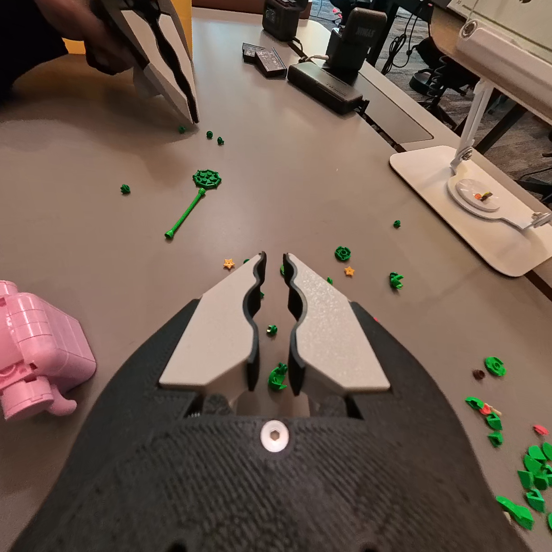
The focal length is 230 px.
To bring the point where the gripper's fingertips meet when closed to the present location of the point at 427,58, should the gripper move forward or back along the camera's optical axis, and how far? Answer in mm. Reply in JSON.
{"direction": "forward", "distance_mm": 1427}

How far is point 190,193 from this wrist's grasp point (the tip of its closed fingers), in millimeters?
146

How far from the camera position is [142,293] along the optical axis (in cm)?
18.2

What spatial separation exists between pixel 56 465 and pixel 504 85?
1.449 ft

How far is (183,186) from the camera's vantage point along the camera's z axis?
246 mm

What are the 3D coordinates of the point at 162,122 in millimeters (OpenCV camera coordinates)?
(-143, -194, 292)

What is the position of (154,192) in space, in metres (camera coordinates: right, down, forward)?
(-0.123, -0.085, 0.235)

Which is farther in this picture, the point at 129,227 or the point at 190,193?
the point at 190,193

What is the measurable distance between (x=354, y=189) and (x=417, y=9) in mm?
1864

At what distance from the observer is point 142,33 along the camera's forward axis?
23.4 cm

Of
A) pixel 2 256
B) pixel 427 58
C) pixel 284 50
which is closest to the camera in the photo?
pixel 2 256

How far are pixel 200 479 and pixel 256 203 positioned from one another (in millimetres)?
240

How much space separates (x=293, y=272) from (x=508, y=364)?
23.7 centimetres

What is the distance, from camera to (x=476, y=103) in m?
0.27

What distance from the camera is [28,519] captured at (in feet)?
0.38

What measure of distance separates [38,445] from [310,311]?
17.2 cm

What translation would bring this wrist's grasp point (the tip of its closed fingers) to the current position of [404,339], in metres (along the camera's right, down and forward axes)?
(0.112, 0.070, 0.051)

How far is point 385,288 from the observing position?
228 mm

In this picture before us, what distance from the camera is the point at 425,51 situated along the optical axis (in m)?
1.58

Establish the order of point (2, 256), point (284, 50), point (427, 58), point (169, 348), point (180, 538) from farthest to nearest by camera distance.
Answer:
point (427, 58) > point (284, 50) > point (2, 256) > point (169, 348) > point (180, 538)

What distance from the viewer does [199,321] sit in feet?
0.28

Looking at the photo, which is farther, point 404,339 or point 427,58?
point 427,58

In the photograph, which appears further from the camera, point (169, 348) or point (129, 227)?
point (129, 227)

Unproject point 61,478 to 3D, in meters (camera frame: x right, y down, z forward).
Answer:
(-0.043, 0.041, 0.047)

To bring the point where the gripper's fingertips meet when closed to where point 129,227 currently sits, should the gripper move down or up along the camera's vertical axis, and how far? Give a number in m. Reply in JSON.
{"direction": "up", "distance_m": 0.029}

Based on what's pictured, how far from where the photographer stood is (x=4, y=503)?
0.383ft

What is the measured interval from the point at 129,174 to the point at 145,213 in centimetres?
5.7
